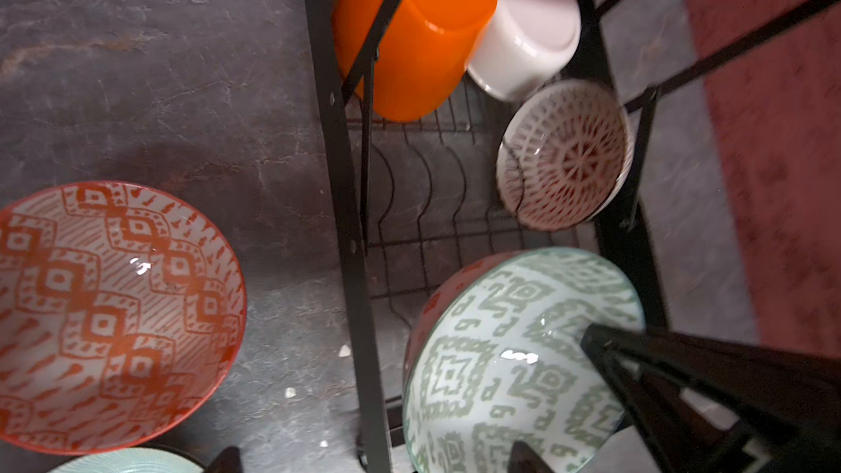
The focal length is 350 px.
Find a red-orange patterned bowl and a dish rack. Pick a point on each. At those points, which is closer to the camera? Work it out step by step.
Red-orange patterned bowl: pixel (88, 314), depth ≈ 19.2 cm
Dish rack: pixel (421, 218), depth ≈ 31.0 cm
Compare the depths: 19.2 < 31.0
Closer to the camera: red-orange patterned bowl
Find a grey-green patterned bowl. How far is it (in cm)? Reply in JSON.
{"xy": [506, 381], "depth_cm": 19.8}
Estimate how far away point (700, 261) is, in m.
0.458
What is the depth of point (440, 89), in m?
0.269
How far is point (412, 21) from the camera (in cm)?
21.8
